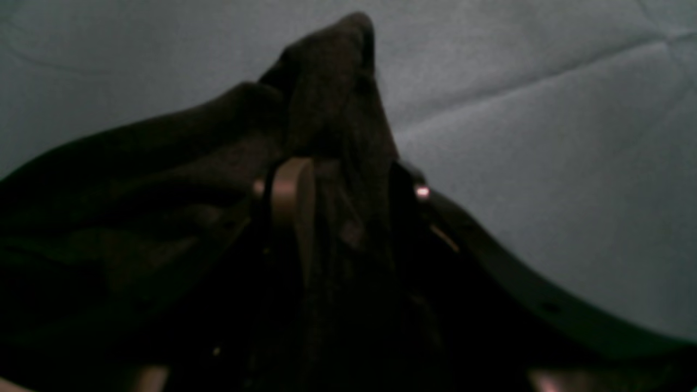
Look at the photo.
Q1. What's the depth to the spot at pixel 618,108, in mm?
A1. 147 mm

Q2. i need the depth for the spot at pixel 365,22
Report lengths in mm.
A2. 161 mm

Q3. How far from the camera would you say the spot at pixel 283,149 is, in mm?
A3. 126 mm

